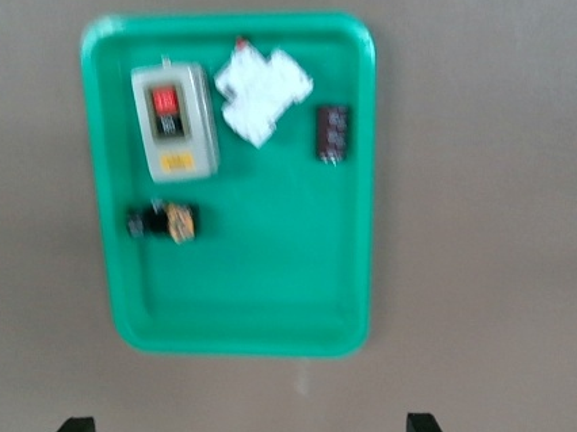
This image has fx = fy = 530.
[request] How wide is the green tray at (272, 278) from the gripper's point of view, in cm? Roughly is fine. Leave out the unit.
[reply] 26
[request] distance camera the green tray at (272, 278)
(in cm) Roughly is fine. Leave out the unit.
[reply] 55
